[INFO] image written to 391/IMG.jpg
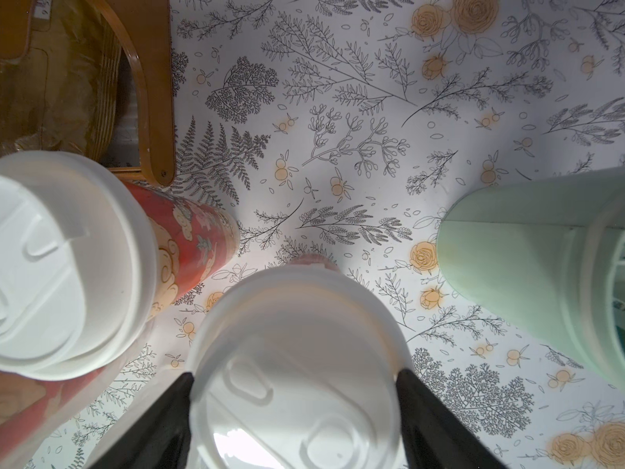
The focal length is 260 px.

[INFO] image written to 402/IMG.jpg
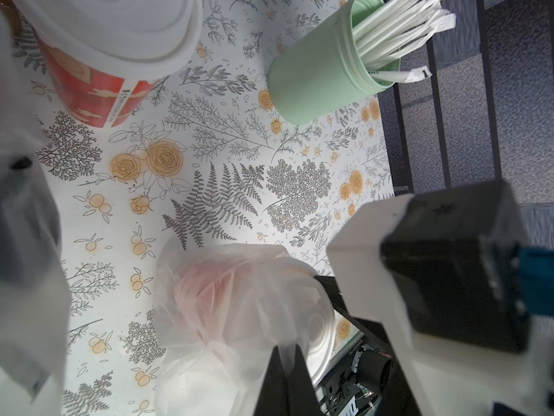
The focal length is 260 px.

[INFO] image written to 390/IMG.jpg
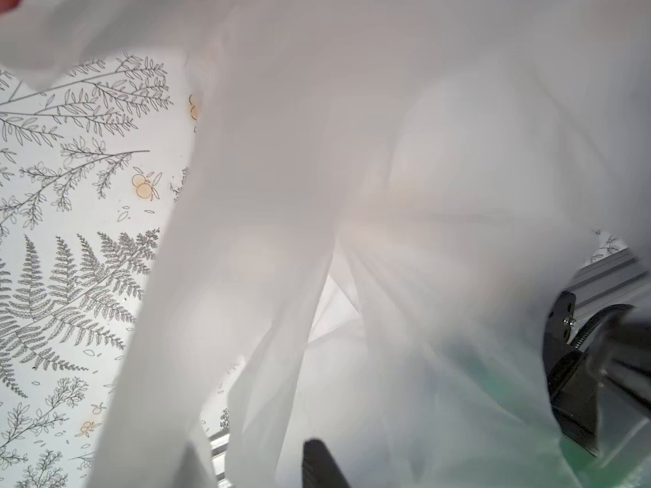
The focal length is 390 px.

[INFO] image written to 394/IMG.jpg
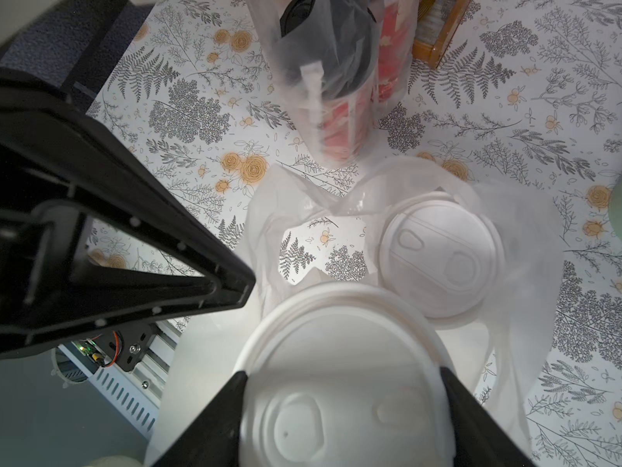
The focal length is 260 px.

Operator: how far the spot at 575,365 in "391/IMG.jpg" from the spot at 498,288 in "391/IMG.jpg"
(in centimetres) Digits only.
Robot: 17.2
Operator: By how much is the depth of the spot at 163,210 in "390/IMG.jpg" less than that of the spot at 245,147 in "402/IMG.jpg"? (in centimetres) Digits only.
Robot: 11.4
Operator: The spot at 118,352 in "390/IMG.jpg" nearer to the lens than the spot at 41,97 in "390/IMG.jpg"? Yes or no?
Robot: No
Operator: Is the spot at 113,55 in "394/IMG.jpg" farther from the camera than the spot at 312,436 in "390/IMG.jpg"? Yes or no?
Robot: Yes
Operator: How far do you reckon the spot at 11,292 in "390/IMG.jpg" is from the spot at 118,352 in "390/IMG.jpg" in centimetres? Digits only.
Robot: 8.4
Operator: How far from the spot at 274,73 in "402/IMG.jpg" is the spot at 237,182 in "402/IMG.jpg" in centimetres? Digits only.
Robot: 16.5
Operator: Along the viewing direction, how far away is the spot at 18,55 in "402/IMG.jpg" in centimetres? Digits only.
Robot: 23.3
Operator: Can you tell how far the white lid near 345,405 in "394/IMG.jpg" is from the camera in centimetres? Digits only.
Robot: 8.6
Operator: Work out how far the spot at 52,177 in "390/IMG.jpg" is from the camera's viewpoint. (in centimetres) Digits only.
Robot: 21.2
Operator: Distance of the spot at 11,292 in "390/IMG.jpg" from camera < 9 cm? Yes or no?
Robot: No
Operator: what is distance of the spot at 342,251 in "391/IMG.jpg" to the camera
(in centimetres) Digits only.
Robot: 26.7
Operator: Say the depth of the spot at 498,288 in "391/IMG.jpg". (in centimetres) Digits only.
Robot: 18.4
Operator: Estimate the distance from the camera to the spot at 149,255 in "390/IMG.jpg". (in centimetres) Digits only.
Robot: 25.9
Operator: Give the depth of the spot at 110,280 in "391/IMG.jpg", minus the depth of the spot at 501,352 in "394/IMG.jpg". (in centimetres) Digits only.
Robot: -19.7
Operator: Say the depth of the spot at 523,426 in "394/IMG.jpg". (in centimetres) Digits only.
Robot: 27.3
